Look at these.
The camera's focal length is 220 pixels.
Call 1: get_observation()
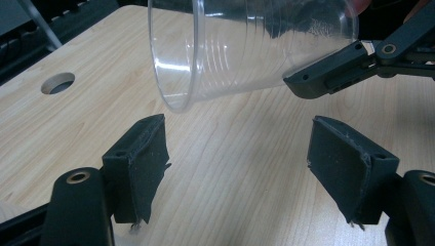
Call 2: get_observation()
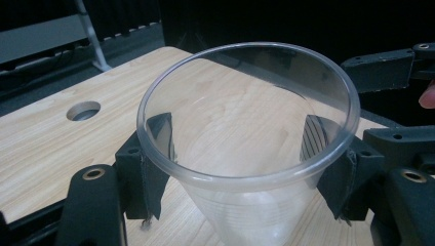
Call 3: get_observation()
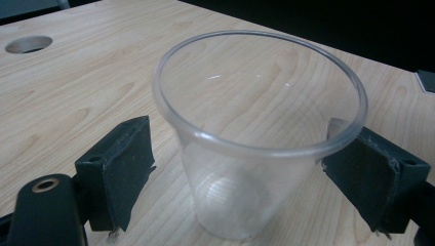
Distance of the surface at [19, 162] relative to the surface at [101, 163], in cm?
14.3 centimetres
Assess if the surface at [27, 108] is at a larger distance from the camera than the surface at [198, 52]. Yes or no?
Yes
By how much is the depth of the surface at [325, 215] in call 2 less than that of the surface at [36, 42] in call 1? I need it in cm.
142.3 centimetres
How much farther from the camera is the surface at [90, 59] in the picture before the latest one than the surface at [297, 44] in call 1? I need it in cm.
167.4 centimetres
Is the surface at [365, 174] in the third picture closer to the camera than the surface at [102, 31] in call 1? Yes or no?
Yes
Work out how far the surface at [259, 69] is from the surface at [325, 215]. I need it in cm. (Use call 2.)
18.1 centimetres
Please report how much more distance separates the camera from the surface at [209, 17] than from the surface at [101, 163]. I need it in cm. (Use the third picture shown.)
29.9 centimetres
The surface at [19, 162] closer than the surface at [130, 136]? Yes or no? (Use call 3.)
No
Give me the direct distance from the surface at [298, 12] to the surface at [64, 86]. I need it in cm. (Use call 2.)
150.5 centimetres
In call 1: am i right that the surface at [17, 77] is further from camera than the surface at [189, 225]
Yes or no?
Yes
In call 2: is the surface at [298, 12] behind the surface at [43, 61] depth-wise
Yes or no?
No
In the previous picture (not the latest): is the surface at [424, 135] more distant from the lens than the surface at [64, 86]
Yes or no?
No
